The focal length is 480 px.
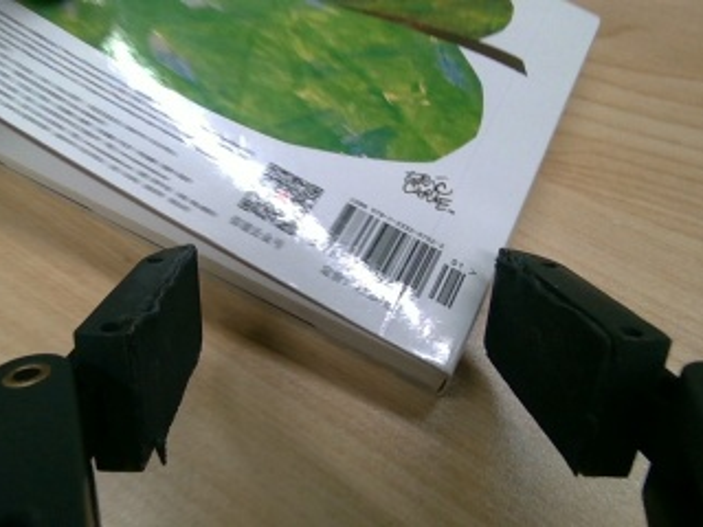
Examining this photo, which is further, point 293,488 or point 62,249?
point 62,249

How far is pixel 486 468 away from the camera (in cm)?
10.4

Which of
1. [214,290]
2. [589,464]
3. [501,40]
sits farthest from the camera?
[501,40]

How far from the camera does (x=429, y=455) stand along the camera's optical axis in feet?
0.34

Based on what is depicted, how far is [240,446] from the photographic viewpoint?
4.03 inches

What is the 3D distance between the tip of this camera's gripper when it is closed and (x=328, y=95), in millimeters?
54

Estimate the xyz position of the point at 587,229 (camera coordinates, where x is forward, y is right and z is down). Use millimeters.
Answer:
(135, 63, -9)

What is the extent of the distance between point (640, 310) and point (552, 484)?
0.05 m

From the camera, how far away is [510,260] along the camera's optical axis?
0.296 feet

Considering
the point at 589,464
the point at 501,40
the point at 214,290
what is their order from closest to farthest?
the point at 589,464 → the point at 214,290 → the point at 501,40

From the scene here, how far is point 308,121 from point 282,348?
5.7 cm

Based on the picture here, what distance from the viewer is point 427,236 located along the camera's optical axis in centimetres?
11.1

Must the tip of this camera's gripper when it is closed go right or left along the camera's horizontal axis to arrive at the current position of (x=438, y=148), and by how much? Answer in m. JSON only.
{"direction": "right", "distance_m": 0.024}

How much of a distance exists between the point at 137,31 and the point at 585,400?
0.431 feet

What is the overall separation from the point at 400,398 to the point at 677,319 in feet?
0.23

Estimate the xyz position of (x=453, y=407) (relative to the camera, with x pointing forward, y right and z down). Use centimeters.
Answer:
(10.9, 2.3, 3.2)

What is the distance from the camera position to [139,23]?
12.2 cm

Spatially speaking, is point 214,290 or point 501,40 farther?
point 501,40

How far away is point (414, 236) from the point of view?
11.0 cm

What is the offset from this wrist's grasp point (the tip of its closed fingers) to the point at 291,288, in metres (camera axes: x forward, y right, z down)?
(-0.011, -0.011, -0.003)

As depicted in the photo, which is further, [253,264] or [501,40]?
[501,40]

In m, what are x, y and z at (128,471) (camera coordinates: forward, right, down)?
(0.066, -0.032, 0.030)

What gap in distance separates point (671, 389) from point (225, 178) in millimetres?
91

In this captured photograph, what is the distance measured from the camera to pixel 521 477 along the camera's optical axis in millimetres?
103

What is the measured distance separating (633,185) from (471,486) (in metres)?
0.10

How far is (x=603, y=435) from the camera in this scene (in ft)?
0.23

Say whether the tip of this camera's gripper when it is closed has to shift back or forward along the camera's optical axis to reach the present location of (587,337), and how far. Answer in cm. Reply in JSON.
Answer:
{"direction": "back", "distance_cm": 4.1}
